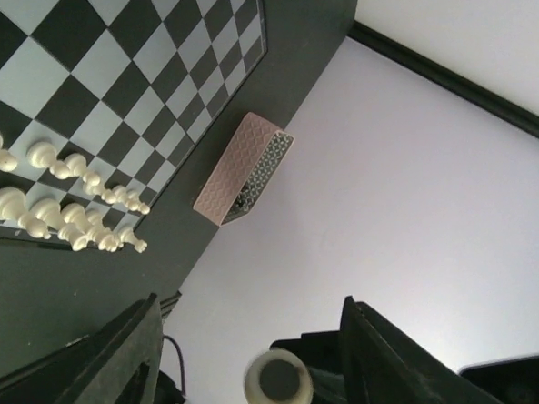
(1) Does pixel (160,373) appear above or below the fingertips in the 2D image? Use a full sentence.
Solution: Pixel (160,373) appears below the fingertips in the 2D image.
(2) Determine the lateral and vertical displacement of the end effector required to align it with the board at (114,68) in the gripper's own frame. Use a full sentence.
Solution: To center the board on the tool axis, the gripper moves 85 millimetres to the left and 47 millimetres up.
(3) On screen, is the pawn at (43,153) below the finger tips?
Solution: No.
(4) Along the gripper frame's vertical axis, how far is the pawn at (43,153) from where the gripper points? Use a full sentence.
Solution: The up/down offset of the pawn at (43,153) from the tool axis, in the tool frame, is 6 millimetres up.
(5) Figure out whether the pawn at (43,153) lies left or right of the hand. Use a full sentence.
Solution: To line up with the pawn at (43,153), the gripper must shift left.
